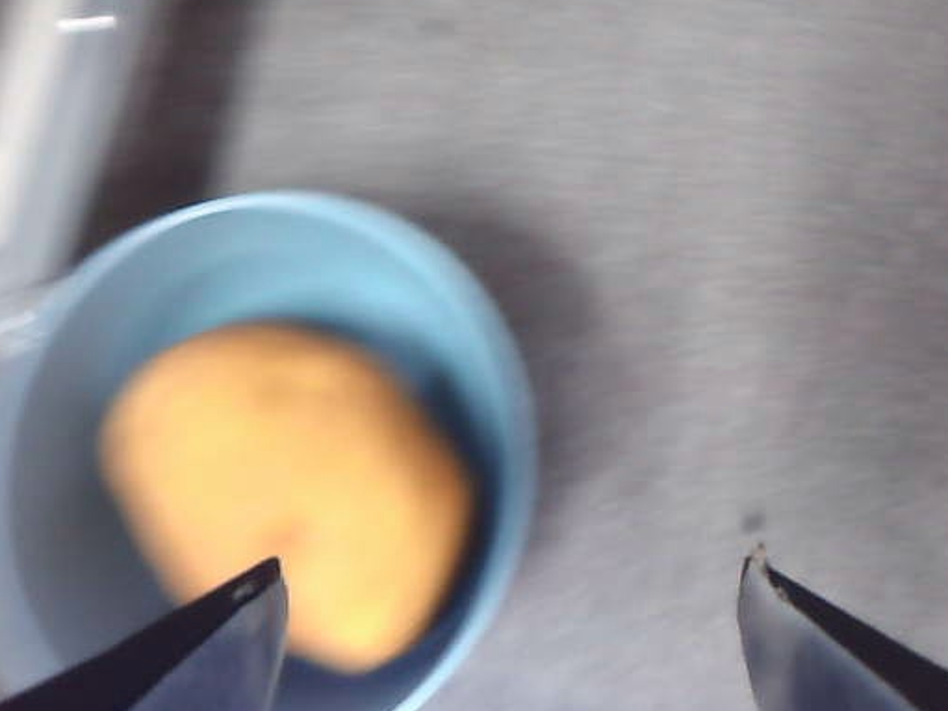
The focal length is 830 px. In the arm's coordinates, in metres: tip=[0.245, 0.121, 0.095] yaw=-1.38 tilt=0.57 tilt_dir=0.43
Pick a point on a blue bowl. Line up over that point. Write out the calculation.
Blue bowl: at (60, 583)
Spot straight below the gripper: (561, 578)
Error right in the image ~ -0.113 m
Error up in the image ~ -0.002 m
Image right, in the arm's axes = (cos(yaw), sin(yaw)) = (cos(-1.38), sin(-1.38)) = (0.190, -0.982)
Image up, in the arm's axes = (-sin(yaw), cos(yaw)) = (0.982, 0.190)
Move = error right * image right + error up * image up = -0.113 * (0.190, -0.982) + (-0.002) * (0.982, 0.190) = (-0.023, 0.111) m
Target = tip + move = (0.245, 0.121) + (-0.023, 0.111) = (0.222, 0.232) m
Length of the move = sqrt((-0.023)**2 + 0.111**2) = 0.113 m
Already lined up (within 0.02 m)? 0.113 >= 0.02, so no
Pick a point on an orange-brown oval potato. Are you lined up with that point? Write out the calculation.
Orange-brown oval potato: at (262, 440)
Spot straight below the gripper: (561, 578)
Error right in the image ~ -0.060 m
Error up in the image ~ 0.029 m
Image right, in the arm's axes = (cos(yaw), sin(yaw)) = (cos(-1.38), sin(-1.38)) = (0.190, -0.982)
Image up, in the arm's axes = (-sin(yaw), cos(yaw)) = (0.982, 0.190)
Move = error right * image right + error up * image up = -0.060 * (0.190, -0.982) + 0.029 * (0.982, 0.190) = (0.017, 0.064) m
Target = tip + move = (0.245, 0.121) + (0.017, 0.064) = (0.262, 0.185) m
Length of the move = sqrt(0.017**2 + 0.064**2) = 0.066 m
Lined up (within 0.02 m)? 0.066 >= 0.02, so no
